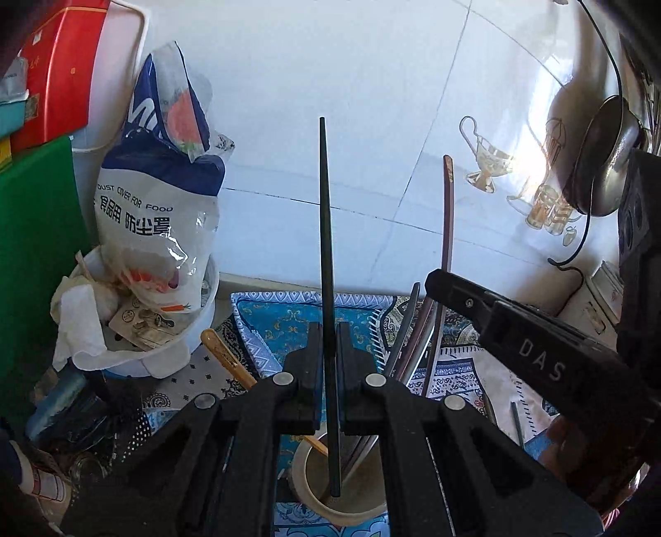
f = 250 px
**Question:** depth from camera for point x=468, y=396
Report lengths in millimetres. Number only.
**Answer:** 316

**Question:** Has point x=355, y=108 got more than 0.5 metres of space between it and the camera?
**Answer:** nope

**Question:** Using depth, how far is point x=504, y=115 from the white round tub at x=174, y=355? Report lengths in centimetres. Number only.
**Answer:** 42.8

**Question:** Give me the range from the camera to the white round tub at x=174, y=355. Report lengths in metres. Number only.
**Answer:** 0.174

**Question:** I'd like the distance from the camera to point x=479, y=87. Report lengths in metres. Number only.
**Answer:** 0.195

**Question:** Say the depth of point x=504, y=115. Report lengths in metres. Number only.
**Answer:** 0.212

